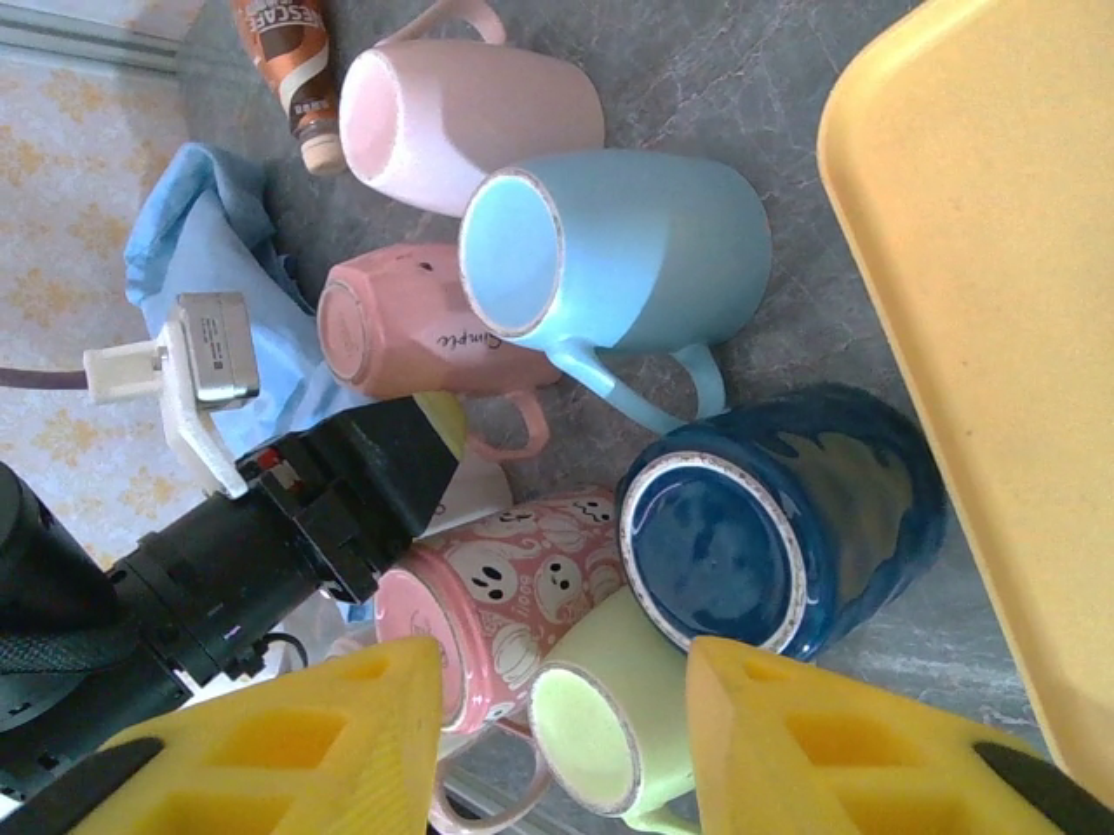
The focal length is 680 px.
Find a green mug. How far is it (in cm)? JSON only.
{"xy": [601, 731], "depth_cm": 23.9}
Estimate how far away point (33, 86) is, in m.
0.685
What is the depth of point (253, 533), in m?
0.251
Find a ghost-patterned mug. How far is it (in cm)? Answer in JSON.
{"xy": [523, 601], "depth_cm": 28.5}
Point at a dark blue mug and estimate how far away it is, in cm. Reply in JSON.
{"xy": [784, 522], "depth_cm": 19.2}
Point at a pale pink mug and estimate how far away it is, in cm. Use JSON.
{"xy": [479, 105], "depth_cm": 28.2}
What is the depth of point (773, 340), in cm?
27.9
